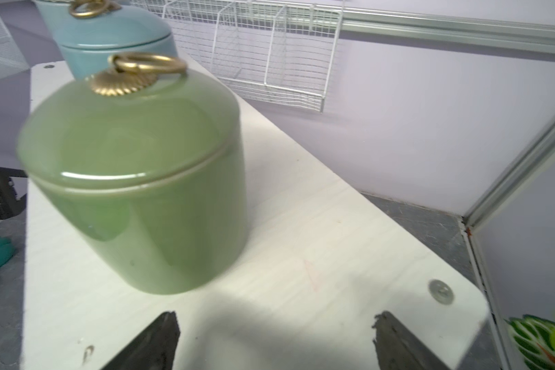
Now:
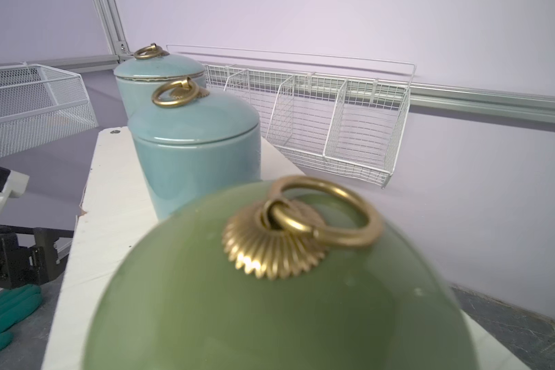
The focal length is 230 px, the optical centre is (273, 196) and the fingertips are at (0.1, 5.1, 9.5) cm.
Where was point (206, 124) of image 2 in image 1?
[121, 32]
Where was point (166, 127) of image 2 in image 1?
[86, 35]
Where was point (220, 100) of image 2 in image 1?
[132, 13]
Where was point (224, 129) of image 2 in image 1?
[138, 36]
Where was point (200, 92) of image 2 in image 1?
[112, 5]
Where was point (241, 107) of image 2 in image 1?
[152, 19]
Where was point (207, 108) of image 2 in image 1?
[120, 19]
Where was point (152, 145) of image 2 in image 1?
[77, 51]
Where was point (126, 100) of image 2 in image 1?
[51, 25]
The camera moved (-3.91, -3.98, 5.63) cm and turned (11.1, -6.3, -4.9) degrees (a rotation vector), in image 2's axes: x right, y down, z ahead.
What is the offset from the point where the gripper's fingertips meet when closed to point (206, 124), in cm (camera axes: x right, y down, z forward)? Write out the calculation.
In image 1: (121, 32)
Lens distortion: small, but non-square pixels can throw off triangulation
Depth by eye ≈ 11.6 cm
Right of the camera ≈ -3.4 cm
Down from the camera ≈ -3.4 cm
Offset = (right, down, depth) − fingertips = (-3.4, -3.4, 11.6) − (0.1, 5.1, 9.5) = (-3.5, -8.5, 2.1) cm
Between the fingers? no
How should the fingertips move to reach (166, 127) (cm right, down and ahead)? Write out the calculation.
In image 1: (86, 35)
Lens distortion: small, but non-square pixels can throw off triangulation
Depth by eye ≈ 11.3 cm
Right of the camera ≈ -5.3 cm
Down from the camera ≈ -3.2 cm
Offset = (right, down, depth) − fingertips = (-5.3, -3.2, 11.3) − (0.1, 5.1, 9.5) = (-5.4, -8.3, 1.8) cm
Between the fingers? no
